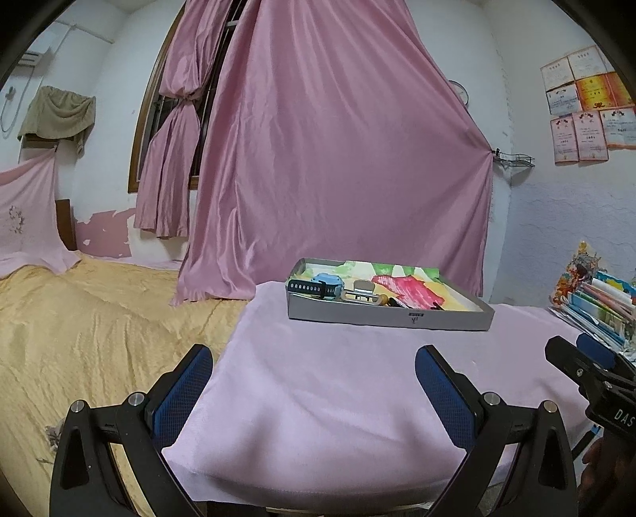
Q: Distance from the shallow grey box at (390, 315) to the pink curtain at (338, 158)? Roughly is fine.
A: 0.98 m
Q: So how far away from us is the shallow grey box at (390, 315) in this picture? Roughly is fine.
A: 0.33 m
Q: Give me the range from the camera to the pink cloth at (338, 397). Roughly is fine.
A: 0.20 m
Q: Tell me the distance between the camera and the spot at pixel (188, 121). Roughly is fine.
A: 1.15 m
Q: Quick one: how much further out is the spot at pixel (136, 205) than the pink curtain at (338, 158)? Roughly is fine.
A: 0.19 m
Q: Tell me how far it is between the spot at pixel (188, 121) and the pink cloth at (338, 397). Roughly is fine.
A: 1.66 m
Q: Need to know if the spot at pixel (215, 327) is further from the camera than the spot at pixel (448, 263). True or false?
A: false
